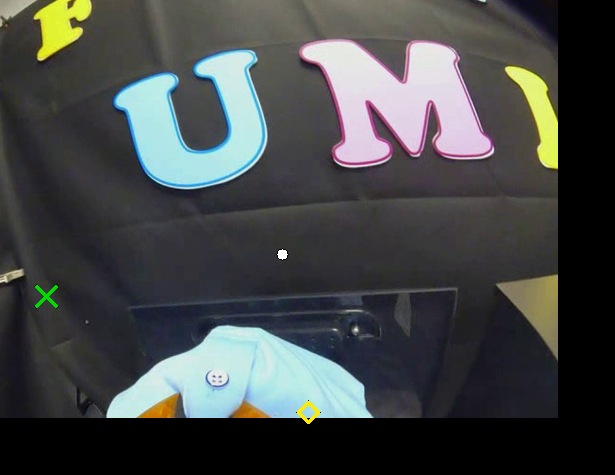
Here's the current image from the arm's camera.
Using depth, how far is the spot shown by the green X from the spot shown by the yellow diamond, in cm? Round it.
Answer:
Roughly 97 centimetres.
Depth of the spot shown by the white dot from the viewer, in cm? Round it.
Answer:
About 65 centimetres from the camera.
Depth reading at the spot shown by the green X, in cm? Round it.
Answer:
Approximately 72 centimetres.
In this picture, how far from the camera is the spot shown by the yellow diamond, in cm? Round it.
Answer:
I'd say 11 centimetres.
